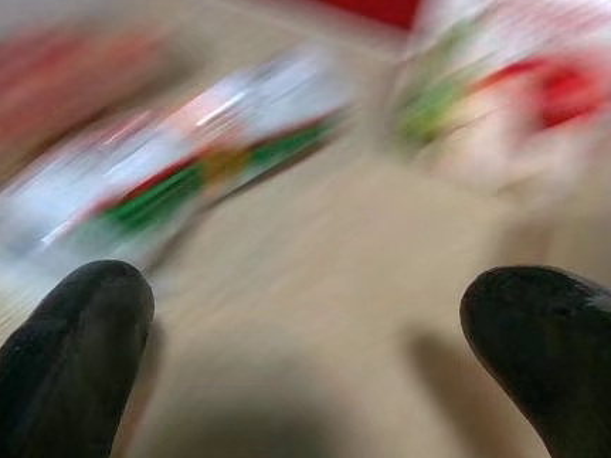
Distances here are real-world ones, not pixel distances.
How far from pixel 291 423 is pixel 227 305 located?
0.04 metres

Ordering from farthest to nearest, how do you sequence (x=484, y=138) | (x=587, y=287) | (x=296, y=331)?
(x=484, y=138)
(x=296, y=331)
(x=587, y=287)

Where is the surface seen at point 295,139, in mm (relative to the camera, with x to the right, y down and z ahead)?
(-4, -30, 196)

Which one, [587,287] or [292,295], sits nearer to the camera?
[587,287]

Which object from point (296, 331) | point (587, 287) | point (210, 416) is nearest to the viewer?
point (587, 287)

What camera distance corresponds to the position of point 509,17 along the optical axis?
0.621 ft

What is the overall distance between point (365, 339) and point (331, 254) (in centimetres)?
3.5

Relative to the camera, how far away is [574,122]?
0.20 meters

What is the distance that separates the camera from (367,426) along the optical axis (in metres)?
0.12

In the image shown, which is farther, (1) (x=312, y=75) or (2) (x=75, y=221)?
(1) (x=312, y=75)

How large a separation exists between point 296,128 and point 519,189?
0.273 ft

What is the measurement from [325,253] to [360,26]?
21.3 centimetres

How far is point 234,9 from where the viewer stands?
350 mm

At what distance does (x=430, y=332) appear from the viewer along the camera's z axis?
14.9 cm

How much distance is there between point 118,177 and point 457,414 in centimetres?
9.3

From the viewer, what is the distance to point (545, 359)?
0.08m

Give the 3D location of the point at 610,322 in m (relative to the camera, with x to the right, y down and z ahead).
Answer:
(0.038, 0.012, 0.074)

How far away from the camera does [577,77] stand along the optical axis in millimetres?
190

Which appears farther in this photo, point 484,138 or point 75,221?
point 484,138

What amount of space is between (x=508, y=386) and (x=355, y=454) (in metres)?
0.04

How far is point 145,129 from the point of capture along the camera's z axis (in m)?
0.15

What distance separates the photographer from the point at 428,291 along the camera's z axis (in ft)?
0.54

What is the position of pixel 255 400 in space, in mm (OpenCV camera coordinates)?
(-10, 36, 119)
